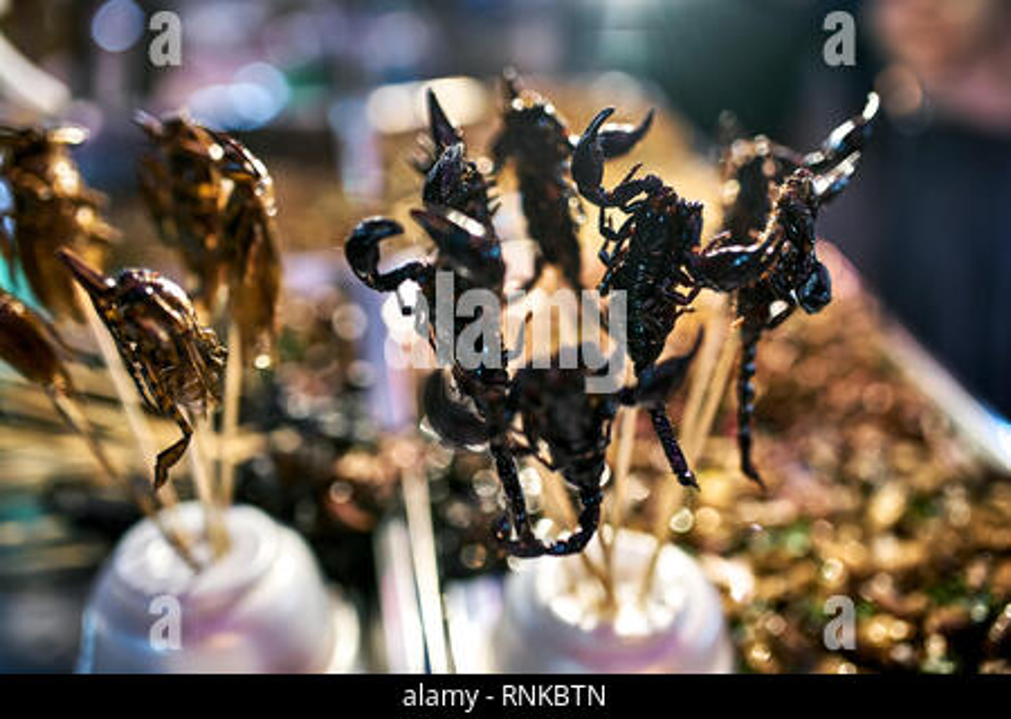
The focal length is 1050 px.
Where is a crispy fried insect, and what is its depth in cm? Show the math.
Pixel: (778, 241)
Edge pixels: (742, 470), (872, 93)
Size in the image = √((872 - 742)² + (470 - 93)²) = 399 px
True size ≈ 10.2 cm
Depth = focal length · true size / size in the image = 1050 · 10.2 / 399 = 26.8 cm
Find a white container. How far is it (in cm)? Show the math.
Pixel: (216, 605)
Edge pixels: (88, 605), (353, 610)
Size in the image = √((353 - 88)² + (610 - 605)²) = 265 px
True size ≈ 8.7 cm
Depth = focal length · true size / size in the image = 1050 · 8.7 / 265 = 34.5 cm
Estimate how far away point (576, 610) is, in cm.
33.6
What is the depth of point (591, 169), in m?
0.264
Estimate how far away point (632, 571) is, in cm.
35.0
